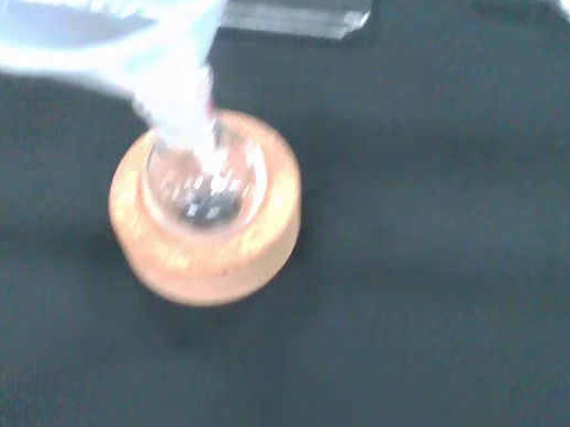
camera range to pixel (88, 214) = 0.296 m
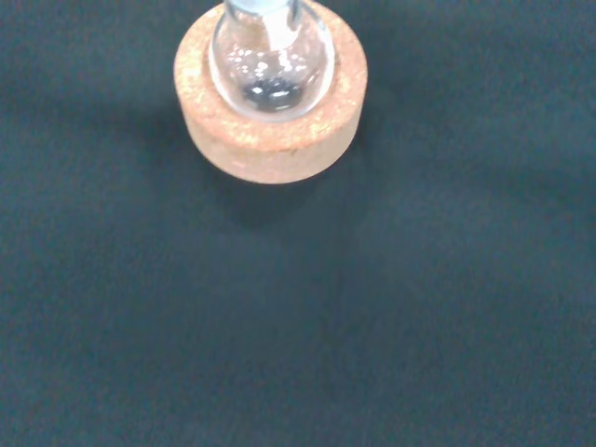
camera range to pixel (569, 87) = 0.262 m
